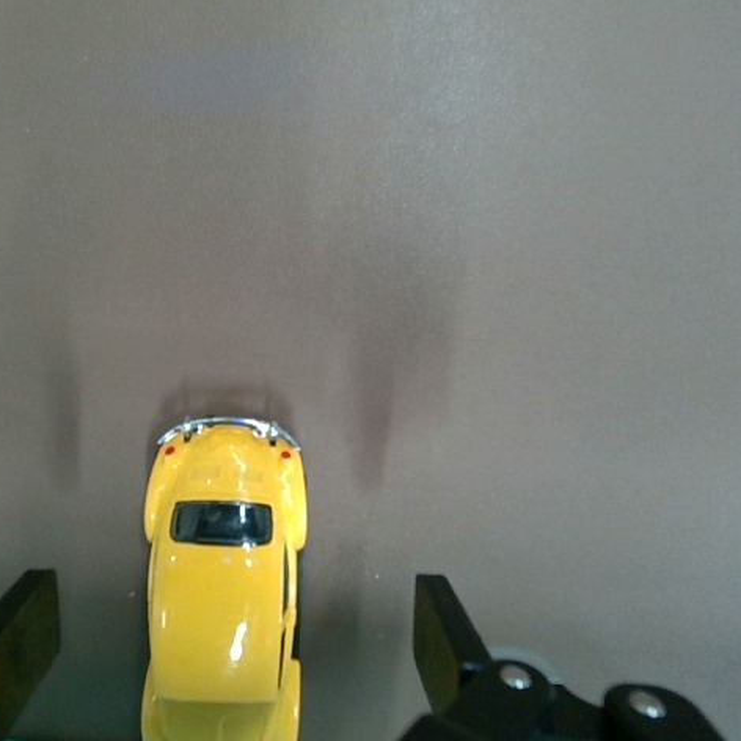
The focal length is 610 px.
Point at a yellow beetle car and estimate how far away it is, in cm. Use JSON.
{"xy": [226, 481], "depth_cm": 16.2}
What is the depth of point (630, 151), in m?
0.175
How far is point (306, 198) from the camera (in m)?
0.176
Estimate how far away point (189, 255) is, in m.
0.178
